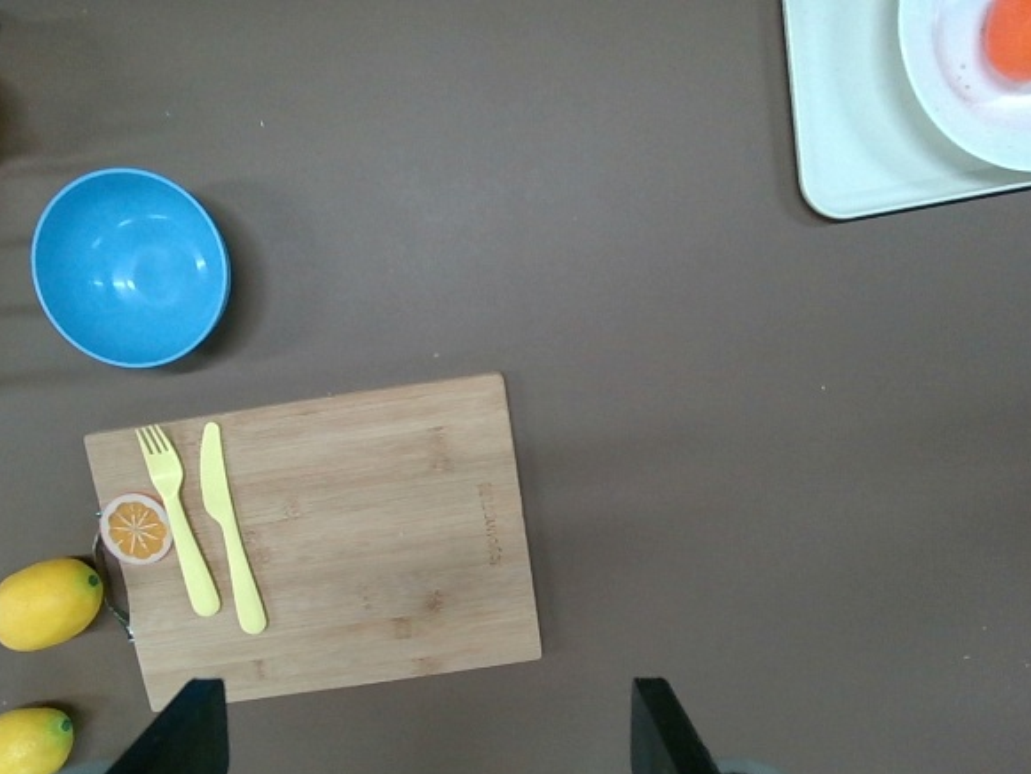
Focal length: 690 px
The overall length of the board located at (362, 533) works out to 337 mm.
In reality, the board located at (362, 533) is 238 mm wide.
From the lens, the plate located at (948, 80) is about 507 mm away.
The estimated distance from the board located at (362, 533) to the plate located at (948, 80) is 559 mm.
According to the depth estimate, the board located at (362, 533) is 546 mm from the camera.
